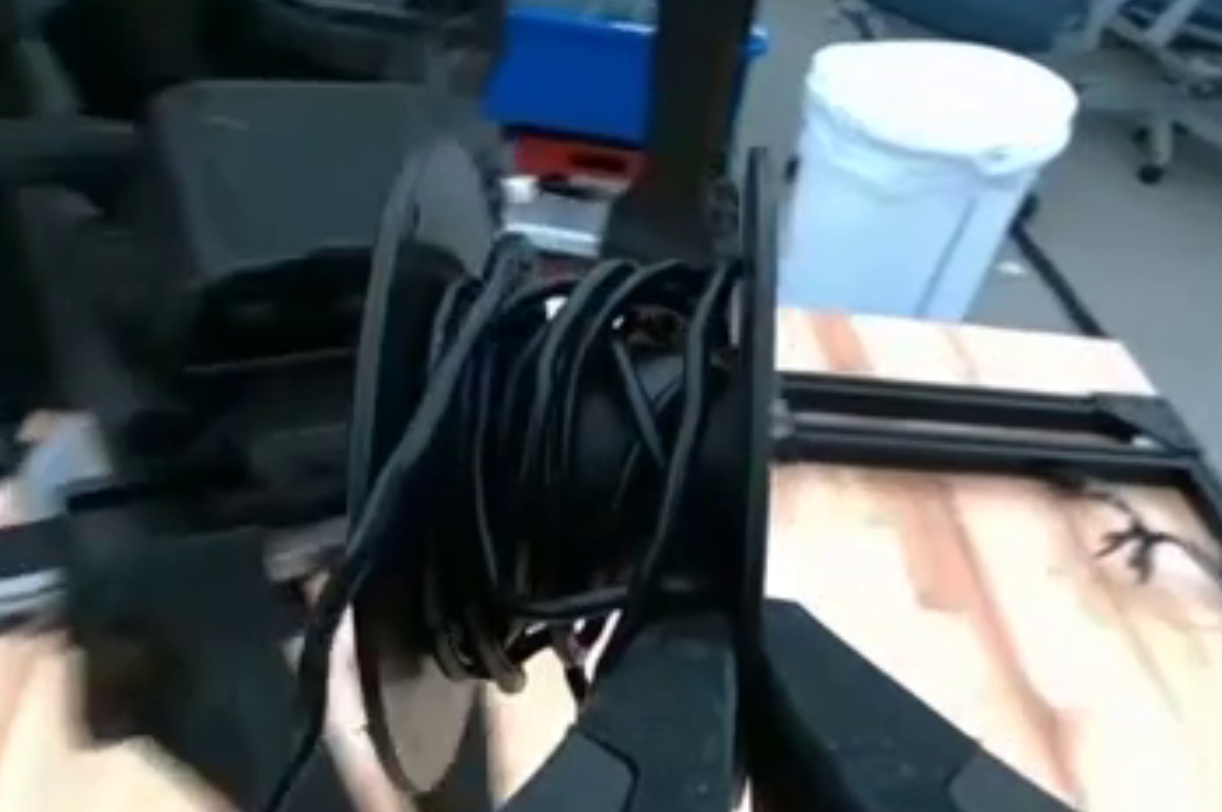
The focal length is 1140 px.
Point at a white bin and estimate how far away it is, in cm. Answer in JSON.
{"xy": [933, 131], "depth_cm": 170.5}
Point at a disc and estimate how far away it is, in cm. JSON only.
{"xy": [411, 750], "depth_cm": 12.3}
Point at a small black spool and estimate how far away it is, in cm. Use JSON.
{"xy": [733, 470], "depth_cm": 11.5}
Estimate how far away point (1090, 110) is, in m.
3.616
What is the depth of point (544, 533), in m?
0.127
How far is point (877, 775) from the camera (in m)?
0.070
